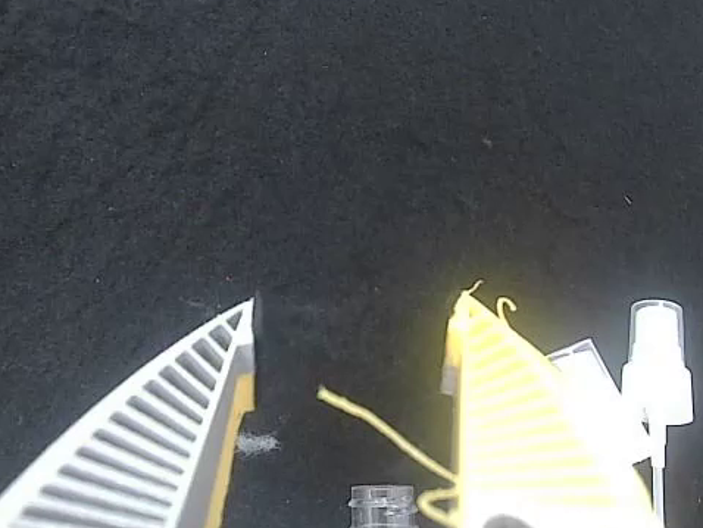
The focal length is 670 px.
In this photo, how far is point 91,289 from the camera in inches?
8.11

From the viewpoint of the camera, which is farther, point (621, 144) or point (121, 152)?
point (621, 144)

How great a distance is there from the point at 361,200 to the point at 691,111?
165mm

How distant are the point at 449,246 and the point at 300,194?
0.190 feet

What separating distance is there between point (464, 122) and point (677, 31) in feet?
0.422

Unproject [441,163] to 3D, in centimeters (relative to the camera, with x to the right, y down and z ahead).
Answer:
(3.5, -3.8, 25.4)

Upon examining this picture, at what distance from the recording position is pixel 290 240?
22.8 cm

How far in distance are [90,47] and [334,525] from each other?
0.177 metres

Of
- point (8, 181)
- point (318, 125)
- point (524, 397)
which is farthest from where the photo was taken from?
point (318, 125)

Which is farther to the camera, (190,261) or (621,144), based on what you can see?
(621,144)

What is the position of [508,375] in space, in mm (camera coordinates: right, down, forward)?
(26, 19, 114)

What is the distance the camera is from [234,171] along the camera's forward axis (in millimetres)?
230

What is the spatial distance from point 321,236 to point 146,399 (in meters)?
0.134

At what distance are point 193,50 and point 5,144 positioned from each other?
0.235 ft

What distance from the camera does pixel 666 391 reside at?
0.803ft

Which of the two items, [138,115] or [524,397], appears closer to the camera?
[524,397]

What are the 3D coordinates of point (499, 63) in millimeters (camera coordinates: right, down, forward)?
(62, -83, 276)

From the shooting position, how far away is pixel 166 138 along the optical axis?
0.741 ft

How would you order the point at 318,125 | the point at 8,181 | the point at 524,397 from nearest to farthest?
the point at 524,397
the point at 8,181
the point at 318,125

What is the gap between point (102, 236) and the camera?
21.1 cm

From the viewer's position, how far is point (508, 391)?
0.109 m

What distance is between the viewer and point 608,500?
0.084 meters

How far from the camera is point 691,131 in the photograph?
29.5cm
